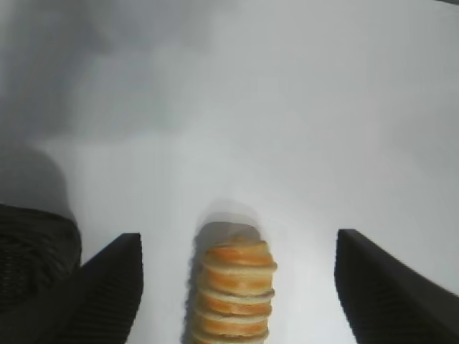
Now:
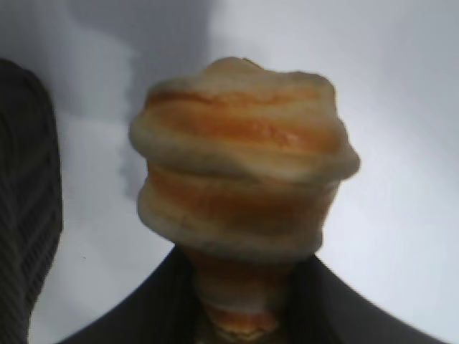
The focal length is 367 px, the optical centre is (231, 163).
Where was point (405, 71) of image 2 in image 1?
[342, 180]
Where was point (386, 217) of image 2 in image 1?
[336, 309]
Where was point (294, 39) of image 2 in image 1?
[248, 154]
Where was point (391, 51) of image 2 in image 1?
[329, 164]
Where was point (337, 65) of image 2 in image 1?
[285, 176]
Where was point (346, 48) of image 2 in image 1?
[292, 162]
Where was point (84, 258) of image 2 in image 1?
out of view
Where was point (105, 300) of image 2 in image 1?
out of view
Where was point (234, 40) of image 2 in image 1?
[197, 156]
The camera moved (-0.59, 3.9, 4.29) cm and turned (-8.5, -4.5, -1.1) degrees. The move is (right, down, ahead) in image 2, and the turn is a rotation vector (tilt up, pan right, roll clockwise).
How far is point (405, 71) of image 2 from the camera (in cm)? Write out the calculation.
Match in image 1: (342, 180)
Lens distortion: small
Without the rotation = (342, 180) rotated by (8.5, 4.5, 1.1) degrees = (375, 128)
Shift in y = 128 - 71 = 57 px
Pixels from centre = 128 - 163 = -35 px
Depth = (focal length · move down - pixels from centre · move ahead) / shift = (367 · 3.9 - (-35) · 4.29) / 57 = (1431.3 - (-150.15)) / 57 = 1581.45 / 57 = 27.7 cm
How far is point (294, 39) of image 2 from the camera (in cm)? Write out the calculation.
Match in image 1: (248, 154)
Lens distortion: small
Without the rotation = (248, 154) rotated by (8.5, 4.5, 1.1) degrees = (278, 99)
Shift in y = 99 - 39 = 60 px
Pixels from centre = 99 - 163 = -64 px
Depth = (focal length · move down - pixels from centre · move ahead) / shift = (367 · 3.9 - (-64) · 4.29) / 60 = (1431.3 - (-274.56)) / 60 = 1705.86 / 60 = 28.4 cm
